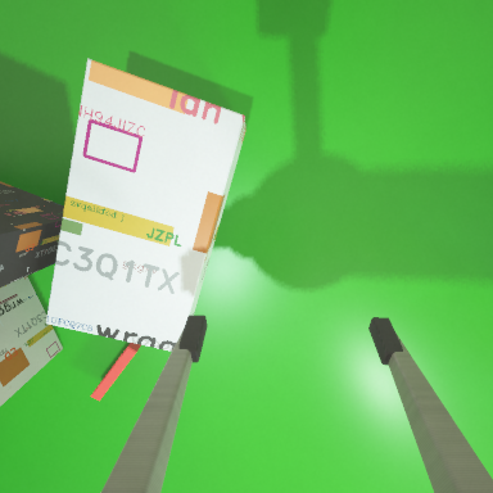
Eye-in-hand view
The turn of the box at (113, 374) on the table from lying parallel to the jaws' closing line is 53°.
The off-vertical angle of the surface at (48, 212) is 0°.
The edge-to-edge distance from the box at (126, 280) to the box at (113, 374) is 3 centimeters.
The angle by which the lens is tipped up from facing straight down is 14°.
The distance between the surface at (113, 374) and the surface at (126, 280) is 9 centimeters.
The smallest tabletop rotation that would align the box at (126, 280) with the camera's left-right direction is 73°.
